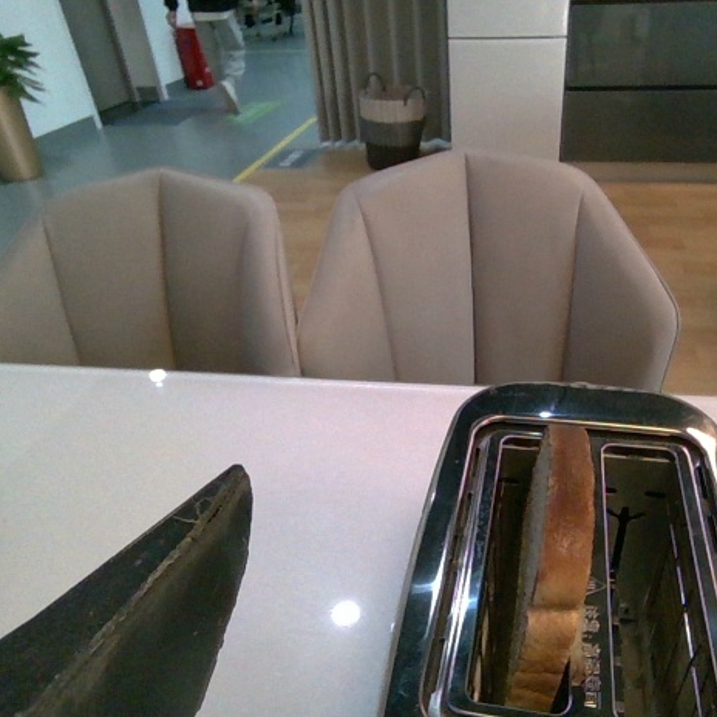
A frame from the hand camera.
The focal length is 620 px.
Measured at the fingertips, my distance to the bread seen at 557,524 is 0.134 m.
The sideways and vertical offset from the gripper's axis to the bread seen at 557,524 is 0.030 m right and 0.097 m down.
